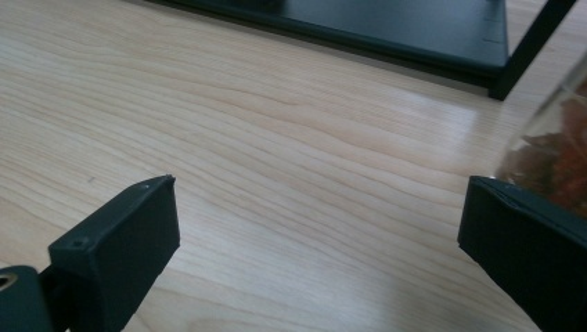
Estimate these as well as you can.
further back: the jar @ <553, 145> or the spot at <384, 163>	spot at <384, 163>
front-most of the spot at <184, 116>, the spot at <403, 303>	spot at <403, 303>
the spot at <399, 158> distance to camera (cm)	16.0
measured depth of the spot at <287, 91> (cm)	19.3
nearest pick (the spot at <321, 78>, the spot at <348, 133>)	spot at <348, 133>
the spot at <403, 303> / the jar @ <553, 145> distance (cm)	7.8
